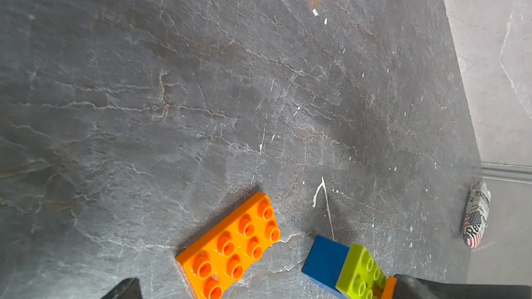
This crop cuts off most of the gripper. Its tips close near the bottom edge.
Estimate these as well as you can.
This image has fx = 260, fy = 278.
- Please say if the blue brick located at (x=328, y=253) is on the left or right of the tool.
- The blue brick located at (x=328, y=253) lies to the gripper's right.
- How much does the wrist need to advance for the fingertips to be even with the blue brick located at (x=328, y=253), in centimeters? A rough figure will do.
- In the gripper's forward direction, the gap from the tips to the blue brick located at (x=328, y=253) measures 9 centimeters.
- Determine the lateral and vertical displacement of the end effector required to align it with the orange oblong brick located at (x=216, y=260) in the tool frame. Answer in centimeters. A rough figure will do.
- To center the orange oblong brick located at (x=216, y=260) on the tool axis, the gripper moves 3 centimeters left and 3 centimeters down.
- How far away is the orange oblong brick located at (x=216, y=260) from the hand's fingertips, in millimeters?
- Measured at the fingertips, my distance to the orange oblong brick located at (x=216, y=260) is 59 millimeters.
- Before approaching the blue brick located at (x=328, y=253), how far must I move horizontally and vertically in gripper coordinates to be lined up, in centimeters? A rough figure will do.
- In the end effector's frame, pointing the fingers straight at the blue brick located at (x=328, y=253) calls for a shift of 5 centimeters right and 8 centimeters down.
